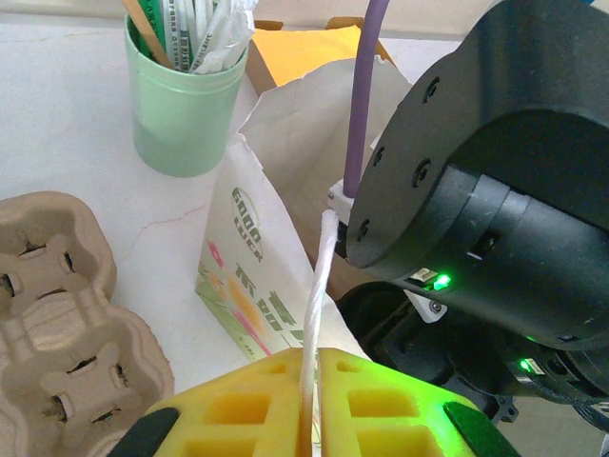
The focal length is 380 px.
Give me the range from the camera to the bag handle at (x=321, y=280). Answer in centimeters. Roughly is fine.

~8 cm

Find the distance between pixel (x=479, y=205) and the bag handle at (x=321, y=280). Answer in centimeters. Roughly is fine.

~4 cm

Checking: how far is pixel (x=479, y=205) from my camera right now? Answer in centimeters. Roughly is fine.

~7 cm

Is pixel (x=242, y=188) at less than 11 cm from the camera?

No

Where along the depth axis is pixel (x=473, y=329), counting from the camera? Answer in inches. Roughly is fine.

~6 in

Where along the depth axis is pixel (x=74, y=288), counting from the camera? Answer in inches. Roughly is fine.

~12 in

